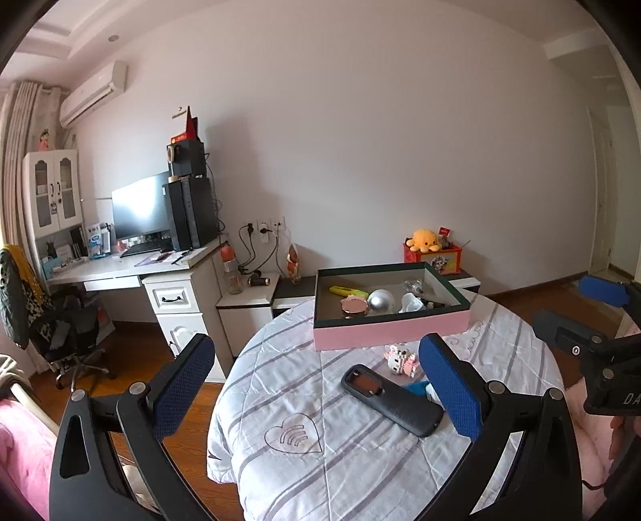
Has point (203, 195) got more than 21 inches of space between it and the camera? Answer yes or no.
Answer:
yes
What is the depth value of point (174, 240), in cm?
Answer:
113.3
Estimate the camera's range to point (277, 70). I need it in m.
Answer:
1.165
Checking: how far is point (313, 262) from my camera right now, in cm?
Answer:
152.7
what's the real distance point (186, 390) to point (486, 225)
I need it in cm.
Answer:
190.4
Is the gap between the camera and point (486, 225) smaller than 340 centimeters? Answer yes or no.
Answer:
yes
